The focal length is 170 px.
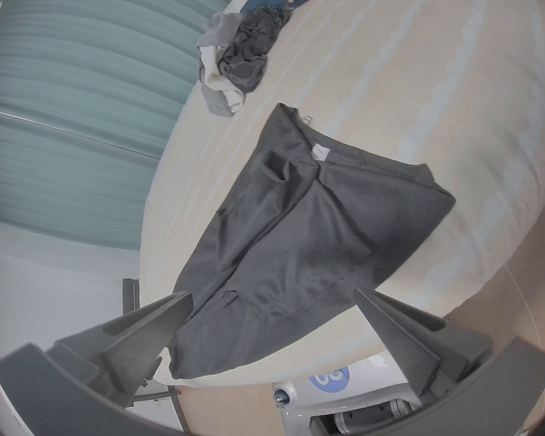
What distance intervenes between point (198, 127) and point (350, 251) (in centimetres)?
59.8

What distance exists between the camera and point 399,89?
0.109 m

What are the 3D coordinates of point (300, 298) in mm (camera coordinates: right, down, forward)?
(24, 68, 142)

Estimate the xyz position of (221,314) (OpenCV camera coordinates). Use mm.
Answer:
(-72, 138, 227)

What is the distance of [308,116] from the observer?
0.597 ft

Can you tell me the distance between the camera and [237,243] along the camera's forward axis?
8.07 inches

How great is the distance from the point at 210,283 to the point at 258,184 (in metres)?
0.169

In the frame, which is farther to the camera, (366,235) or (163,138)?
(163,138)

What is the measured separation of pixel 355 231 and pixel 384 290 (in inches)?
1.86

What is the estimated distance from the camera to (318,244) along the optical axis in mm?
138

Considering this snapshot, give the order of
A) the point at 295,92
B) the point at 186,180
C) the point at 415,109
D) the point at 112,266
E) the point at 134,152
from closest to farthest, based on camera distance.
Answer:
the point at 415,109
the point at 295,92
the point at 186,180
the point at 134,152
the point at 112,266

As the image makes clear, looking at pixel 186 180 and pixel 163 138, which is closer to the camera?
pixel 186 180

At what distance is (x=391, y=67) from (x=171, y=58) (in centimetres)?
163.1

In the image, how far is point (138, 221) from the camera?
1.912m

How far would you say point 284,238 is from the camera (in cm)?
16.7

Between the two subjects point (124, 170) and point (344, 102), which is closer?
point (344, 102)

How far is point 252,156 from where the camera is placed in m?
0.231

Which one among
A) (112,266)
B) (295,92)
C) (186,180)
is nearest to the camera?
(295,92)

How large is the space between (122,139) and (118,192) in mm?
638

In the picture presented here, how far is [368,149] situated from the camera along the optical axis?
0.425ft

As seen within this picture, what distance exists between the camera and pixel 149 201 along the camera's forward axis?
46.90 inches

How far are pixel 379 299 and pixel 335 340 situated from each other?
0.085 meters

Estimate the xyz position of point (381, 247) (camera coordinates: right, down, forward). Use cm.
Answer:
(7.4, 2.1, 10.7)
